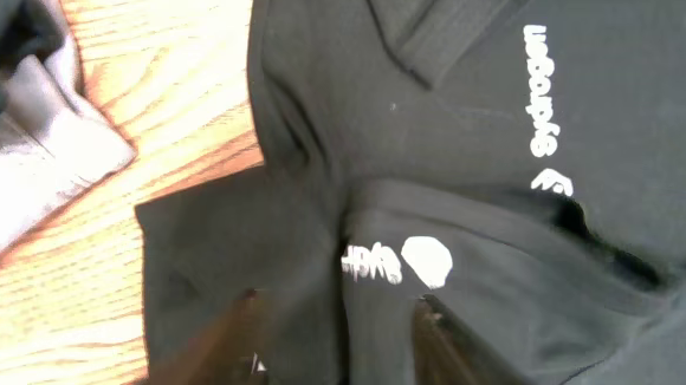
1. Find the true width of the small white sleeve logo seen at (427, 256). Measure in centimeters. Use a full sentence.
A grasp on the small white sleeve logo seen at (427, 256) requires a jaw opening of about 1.8 cm.
2. Compute the real length of the small white sleeve logo seen at (427, 256). Measure in centimeters. Use a full sentence.
The maximum extent of the small white sleeve logo seen at (427, 256) is roughly 2.6 cm.
3. What's the depth of the small white sleeve logo seen at (427, 256) in this frame, in centimeters? Use a full sentence.
Relative to the camera, the small white sleeve logo seen at (427, 256) sits at a depth of 18.0 cm.
